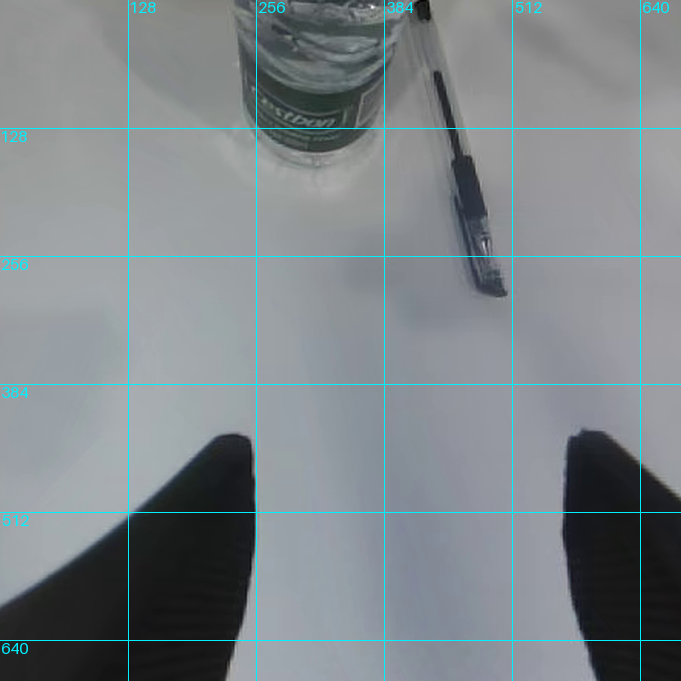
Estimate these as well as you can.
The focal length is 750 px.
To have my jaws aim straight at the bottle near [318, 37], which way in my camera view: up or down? up
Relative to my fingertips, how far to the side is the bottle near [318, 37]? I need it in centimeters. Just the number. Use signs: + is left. 2.9
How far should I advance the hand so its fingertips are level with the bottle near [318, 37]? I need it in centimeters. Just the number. 15.7
